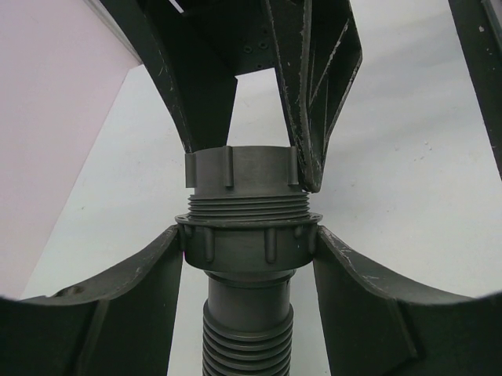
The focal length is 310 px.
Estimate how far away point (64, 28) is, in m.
0.65
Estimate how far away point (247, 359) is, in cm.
13.1
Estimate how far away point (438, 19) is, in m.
0.41
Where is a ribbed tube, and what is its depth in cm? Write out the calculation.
Location: (232, 352)
Edges: (204, 339), (291, 343)
Apparent size = √((291 - 204)² + (343 - 339)²) = 87 px
Physical size ≈ 4.0 cm
Depth = focal length × physical size / apparent size = 310 × 4.0 / 87 = 14.3 cm
